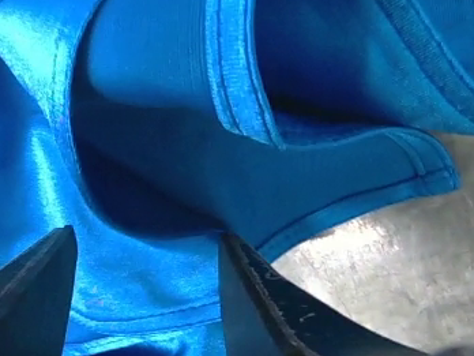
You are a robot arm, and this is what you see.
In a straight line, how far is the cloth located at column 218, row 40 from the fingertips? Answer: 7.8 centimetres
